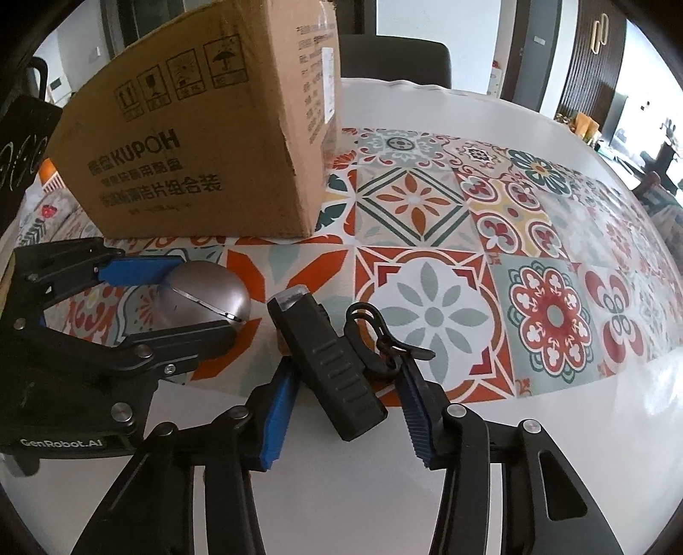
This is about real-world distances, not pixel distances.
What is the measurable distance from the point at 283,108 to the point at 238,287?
0.091 metres

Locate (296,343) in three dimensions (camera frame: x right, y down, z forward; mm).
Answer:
(-20, 20, 106)

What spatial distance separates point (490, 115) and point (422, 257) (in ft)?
1.279

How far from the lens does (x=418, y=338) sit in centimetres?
13.5

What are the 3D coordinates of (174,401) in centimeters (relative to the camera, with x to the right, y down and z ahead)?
(-9.7, 6.1, 11.8)

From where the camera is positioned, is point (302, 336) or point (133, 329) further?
point (133, 329)

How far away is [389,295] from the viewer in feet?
0.489

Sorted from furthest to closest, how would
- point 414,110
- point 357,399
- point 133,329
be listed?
point 414,110 → point 133,329 → point 357,399

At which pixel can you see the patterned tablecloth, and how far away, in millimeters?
[431,316], 141 millimeters

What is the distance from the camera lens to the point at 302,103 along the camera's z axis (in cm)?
10.6

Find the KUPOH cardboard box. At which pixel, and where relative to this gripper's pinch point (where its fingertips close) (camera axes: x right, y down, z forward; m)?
(192, 145), offset (-0.081, -0.114, -0.025)

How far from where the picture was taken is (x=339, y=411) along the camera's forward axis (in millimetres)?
94

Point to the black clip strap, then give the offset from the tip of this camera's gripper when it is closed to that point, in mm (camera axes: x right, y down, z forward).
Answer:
(376, 337), offset (15, -14, 6)

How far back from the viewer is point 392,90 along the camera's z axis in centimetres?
37.2

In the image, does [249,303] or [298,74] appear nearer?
[298,74]

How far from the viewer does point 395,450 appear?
0.348ft

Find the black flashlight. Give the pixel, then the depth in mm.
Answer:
(329, 359), 103 mm

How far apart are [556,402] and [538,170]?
0.905 feet

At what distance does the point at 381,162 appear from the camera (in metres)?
0.223

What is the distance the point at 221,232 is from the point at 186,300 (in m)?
0.072

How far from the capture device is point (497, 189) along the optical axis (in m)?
0.205
